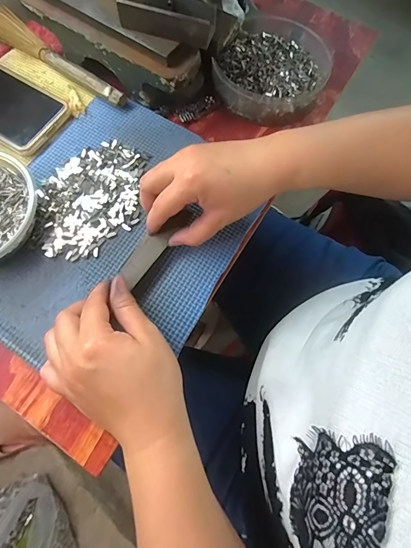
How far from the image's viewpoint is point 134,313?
297 mm

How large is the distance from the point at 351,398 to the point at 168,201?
18.5cm

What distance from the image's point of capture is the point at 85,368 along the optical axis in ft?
0.860

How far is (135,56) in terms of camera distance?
330mm

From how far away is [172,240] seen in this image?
1.087 ft

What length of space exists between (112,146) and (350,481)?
34.3cm

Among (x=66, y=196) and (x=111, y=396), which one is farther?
(x=66, y=196)

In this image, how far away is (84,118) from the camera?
38.6cm

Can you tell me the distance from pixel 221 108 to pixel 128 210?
0.555 ft

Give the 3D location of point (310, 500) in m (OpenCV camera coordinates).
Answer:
(0.058, 0.121, 0.223)

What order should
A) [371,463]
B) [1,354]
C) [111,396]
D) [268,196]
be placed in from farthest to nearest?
[1,354] > [268,196] > [111,396] > [371,463]

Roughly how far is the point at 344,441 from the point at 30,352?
0.251m

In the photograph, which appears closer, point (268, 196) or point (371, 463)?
point (371, 463)

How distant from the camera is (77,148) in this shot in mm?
373

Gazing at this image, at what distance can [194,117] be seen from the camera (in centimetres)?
39.8

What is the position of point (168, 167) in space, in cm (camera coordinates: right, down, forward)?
(-3.1, -9.0, 28.7)

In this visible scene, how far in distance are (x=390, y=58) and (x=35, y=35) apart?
1.598 m

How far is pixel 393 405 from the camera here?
0.211m

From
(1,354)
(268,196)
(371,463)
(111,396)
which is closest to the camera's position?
(371,463)

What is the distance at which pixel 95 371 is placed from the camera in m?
0.261

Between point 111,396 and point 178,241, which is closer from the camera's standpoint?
point 111,396

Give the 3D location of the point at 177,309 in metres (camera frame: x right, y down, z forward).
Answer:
(-0.026, 0.029, 0.334)

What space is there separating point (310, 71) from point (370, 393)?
0.368 metres
